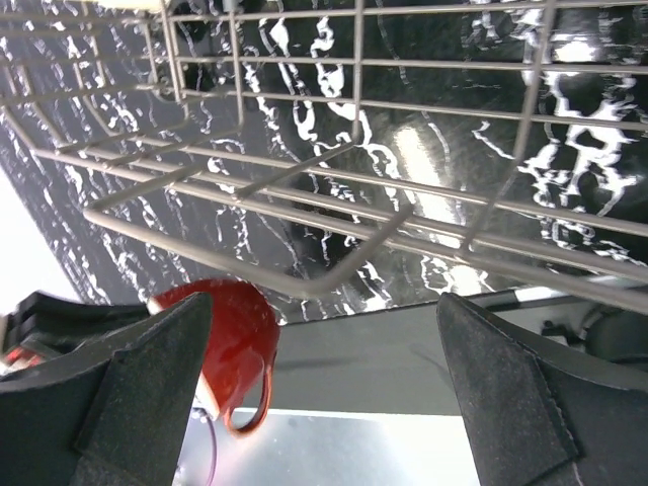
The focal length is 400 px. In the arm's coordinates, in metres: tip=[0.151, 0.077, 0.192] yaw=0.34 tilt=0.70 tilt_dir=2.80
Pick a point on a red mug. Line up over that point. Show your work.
Red mug: pixel (244, 336)
Going straight down, the gripper lands at: (465, 179)
Gap right in the image ≈ -0.112 m
Gap up in the image ≈ -0.105 m
Image right, in the arm's axes = (cos(yaw), sin(yaw)) = (cos(0.34), sin(0.34)) = (0.943, 0.333)
Image up, in the arm's axes = (-sin(yaw), cos(yaw)) = (-0.333, 0.943)
Move = gap right × image right + gap up × image up = -0.112 × (0.943, 0.333) + (-0.105) × (-0.333, 0.943) = (-0.071, -0.136) m
Target = tip + move = (0.151, 0.077) + (-0.071, -0.136) = (0.080, -0.059) m
Length of the move = √((-0.071)² + (-0.136)²) = 0.153 m
Already lined up (within 0.02 m)? 0.153 ≥ 0.02, so no
